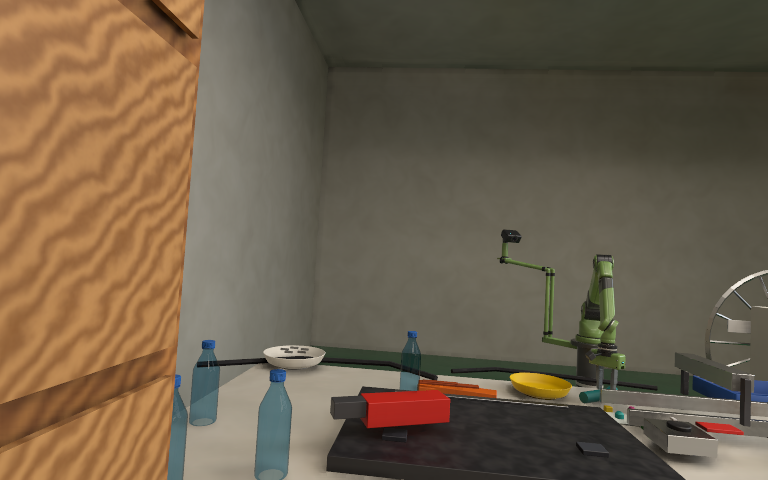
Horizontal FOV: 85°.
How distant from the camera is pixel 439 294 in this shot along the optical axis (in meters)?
5.751

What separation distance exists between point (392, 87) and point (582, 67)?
255.3 cm

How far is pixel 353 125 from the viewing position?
5.985 meters

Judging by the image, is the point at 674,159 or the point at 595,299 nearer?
the point at 595,299

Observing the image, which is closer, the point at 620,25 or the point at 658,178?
the point at 620,25

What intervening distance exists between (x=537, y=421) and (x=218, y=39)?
3074 millimetres

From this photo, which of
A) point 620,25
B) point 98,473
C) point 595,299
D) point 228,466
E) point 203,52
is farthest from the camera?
point 620,25

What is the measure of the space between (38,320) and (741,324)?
2.673 meters

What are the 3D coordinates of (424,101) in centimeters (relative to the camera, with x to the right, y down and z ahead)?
(56.5, -193.3, 590.2)

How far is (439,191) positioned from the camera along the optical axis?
5820 mm

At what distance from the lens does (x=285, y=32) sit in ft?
14.056

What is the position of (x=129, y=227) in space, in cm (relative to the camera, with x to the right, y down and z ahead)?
(-35.2, -1.7, 58.5)

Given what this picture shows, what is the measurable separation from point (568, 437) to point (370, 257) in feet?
15.799

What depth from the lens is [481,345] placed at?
5.664 meters

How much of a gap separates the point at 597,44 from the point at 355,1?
2.914m

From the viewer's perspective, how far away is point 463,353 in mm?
5682

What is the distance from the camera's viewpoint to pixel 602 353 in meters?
1.527

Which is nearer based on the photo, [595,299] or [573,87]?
[595,299]

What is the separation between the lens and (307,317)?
566.8cm

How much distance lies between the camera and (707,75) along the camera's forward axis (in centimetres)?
555.1

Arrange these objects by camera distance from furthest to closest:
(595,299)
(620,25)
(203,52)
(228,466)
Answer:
(620,25) → (203,52) → (595,299) → (228,466)

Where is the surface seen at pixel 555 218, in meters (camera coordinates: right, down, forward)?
(2.292, -0.287, 5.651)

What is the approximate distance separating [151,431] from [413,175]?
5.399 m
